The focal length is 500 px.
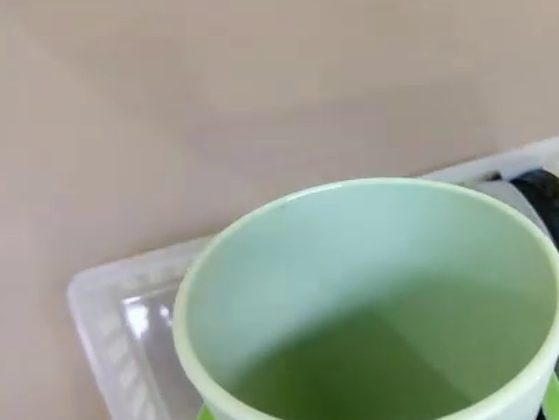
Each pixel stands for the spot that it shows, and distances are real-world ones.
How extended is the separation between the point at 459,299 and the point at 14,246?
0.23 metres

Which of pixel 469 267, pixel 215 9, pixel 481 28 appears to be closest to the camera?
pixel 469 267

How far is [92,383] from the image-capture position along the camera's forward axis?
0.25m

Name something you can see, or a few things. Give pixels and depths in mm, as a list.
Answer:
- cup (377, 339): 142 mm
- basket (112, 328): 198 mm

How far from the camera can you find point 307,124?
30.4 cm

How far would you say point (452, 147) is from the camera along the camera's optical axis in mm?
327

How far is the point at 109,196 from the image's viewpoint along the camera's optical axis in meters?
0.27

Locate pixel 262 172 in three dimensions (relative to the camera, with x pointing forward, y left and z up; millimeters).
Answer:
(293, 10, 22)

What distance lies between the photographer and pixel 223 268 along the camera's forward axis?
0.11m

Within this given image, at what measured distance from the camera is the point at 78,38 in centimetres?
28.0

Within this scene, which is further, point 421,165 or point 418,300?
point 421,165

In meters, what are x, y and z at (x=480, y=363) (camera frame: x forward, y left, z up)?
(0.123, -0.053, -0.041)

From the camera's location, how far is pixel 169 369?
25.6 centimetres

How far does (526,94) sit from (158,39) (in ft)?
0.90

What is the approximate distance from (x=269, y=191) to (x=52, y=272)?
13.1 centimetres

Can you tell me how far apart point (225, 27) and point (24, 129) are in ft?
0.45

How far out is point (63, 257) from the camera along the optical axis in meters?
0.26

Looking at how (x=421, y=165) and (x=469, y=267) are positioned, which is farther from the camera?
(x=421, y=165)
